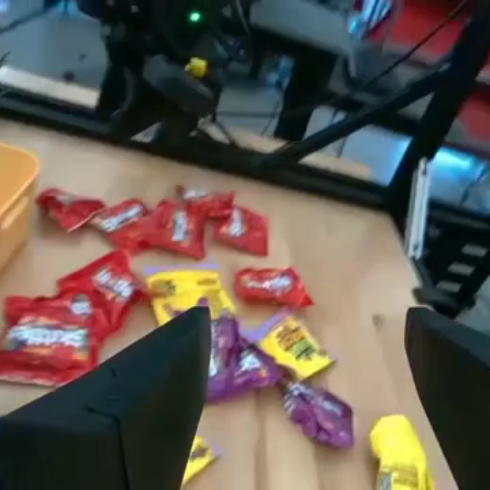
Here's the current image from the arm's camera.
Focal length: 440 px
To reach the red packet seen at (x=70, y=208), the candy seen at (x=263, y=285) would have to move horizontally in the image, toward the left.
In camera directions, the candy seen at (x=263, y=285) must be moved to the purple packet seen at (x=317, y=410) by 5 cm right, 9 cm down and 11 cm back.
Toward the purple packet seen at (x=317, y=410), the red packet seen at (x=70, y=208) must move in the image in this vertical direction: down.
